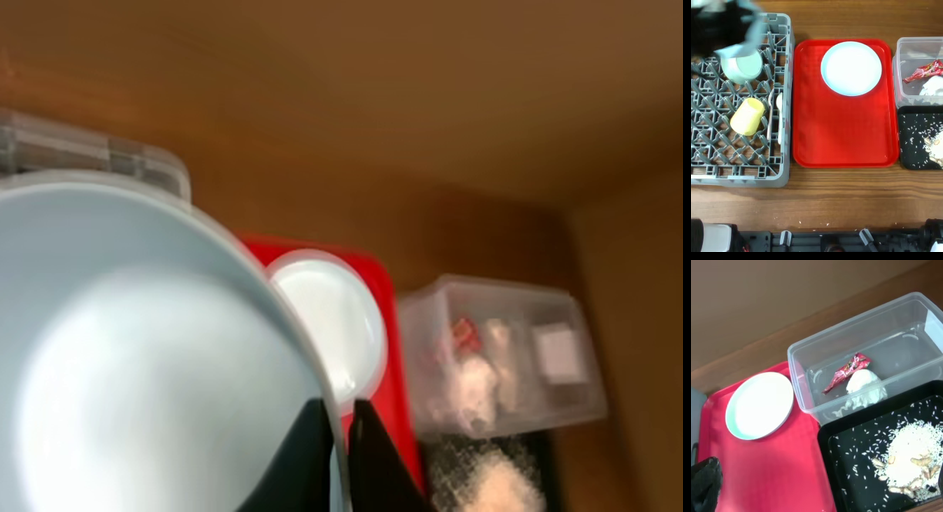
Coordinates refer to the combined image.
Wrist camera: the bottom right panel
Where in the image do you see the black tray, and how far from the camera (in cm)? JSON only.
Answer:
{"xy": [846, 463], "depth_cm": 43.0}

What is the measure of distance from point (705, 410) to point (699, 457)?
0.430ft

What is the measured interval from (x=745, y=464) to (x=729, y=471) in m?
0.041

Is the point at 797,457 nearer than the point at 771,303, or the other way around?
the point at 797,457

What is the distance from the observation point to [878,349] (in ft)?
1.784

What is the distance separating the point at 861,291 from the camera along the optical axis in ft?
2.267

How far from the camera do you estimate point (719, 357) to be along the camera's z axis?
2.477 ft

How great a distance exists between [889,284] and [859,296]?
0.093 meters

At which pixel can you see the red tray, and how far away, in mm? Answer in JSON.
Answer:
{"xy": [763, 469], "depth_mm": 484}

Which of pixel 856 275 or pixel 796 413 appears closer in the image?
pixel 796 413

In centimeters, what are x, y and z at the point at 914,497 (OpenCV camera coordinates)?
(16.1, 18.3, 36.2)

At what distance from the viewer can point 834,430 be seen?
460 millimetres

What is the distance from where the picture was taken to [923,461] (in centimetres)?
38.4

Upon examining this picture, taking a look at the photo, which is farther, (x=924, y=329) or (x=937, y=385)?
(x=924, y=329)

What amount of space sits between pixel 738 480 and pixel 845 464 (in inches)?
9.19

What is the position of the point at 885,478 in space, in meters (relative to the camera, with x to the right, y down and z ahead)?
(0.120, 0.163, 0.392)

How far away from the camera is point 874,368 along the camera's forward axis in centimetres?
52.0

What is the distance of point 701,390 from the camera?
27.33 inches

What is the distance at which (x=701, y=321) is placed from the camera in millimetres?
653

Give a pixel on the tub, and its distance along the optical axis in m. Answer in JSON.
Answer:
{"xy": [937, 330], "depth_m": 0.445}
